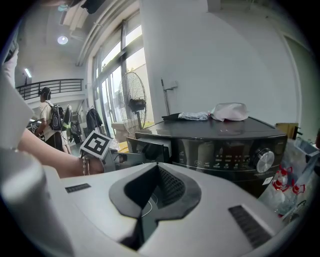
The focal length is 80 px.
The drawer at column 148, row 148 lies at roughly 24.0 cm from the camera.
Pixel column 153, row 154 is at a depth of 22.6 cm.
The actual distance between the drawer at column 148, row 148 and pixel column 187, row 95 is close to 82.8 cm.
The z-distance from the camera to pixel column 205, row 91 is 72.1 cm.
